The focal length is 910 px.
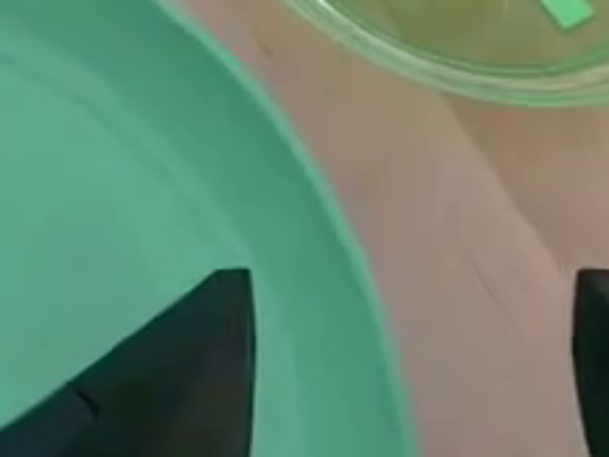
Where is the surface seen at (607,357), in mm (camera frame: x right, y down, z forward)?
(31, 13, 94)

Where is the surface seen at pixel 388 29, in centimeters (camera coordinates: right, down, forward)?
(2.2, -5.2, 23.4)

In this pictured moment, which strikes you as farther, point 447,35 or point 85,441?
point 447,35

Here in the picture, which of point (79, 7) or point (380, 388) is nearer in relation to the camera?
point (380, 388)

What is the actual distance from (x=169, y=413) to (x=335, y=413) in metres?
0.104

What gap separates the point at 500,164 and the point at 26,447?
17.3cm

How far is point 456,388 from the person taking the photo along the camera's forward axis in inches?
7.83

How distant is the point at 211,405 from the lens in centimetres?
7.9

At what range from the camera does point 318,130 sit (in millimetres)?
219

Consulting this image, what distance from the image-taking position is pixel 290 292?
0.180 metres

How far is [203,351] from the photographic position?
0.265 feet

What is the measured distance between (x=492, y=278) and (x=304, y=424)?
6.2 centimetres

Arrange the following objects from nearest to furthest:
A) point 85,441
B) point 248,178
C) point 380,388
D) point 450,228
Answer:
point 85,441 → point 380,388 → point 248,178 → point 450,228

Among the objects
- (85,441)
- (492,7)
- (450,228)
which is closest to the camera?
(85,441)

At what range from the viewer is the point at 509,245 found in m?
0.214

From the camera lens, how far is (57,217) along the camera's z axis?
0.628ft

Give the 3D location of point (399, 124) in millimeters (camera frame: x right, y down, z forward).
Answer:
(24, -26, 223)

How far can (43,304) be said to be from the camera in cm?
18.6

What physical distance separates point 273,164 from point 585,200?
3.31 inches

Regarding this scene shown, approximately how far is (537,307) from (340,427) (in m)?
0.064

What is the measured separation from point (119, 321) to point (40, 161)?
1.53 inches

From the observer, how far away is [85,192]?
0.193 meters

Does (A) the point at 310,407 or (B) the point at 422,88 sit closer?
(A) the point at 310,407
